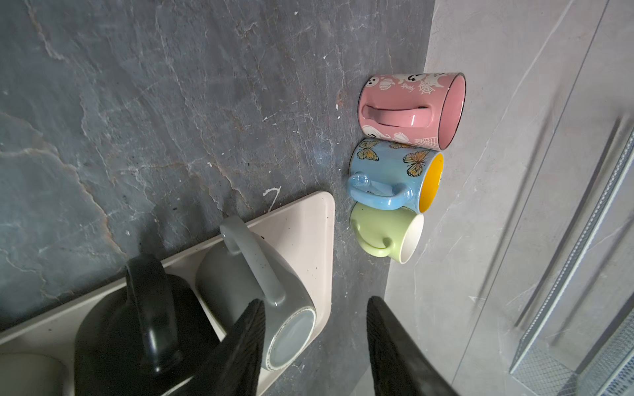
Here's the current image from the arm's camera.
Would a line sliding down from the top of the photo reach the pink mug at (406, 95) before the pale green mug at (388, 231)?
Yes
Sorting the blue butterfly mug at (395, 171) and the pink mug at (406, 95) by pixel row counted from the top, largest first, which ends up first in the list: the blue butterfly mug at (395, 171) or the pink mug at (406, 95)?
The blue butterfly mug
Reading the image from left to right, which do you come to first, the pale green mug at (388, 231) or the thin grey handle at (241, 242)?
The thin grey handle
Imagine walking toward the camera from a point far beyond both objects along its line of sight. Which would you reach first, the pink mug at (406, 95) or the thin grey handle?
The pink mug
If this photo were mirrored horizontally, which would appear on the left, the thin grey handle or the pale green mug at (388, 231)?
The pale green mug
